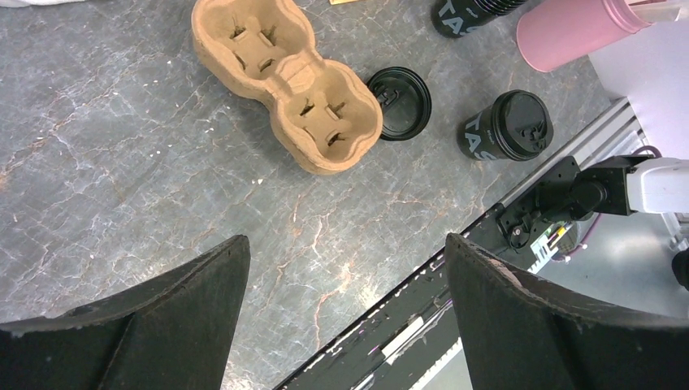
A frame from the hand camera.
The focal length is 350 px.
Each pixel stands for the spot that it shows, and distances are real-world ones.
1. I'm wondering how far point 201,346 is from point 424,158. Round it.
43cm
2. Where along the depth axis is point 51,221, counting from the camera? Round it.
34cm
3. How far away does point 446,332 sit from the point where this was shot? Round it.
48cm
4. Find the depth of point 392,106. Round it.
46cm
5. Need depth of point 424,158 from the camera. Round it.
49cm
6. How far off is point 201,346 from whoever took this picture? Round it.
10cm
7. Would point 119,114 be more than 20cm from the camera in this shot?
yep
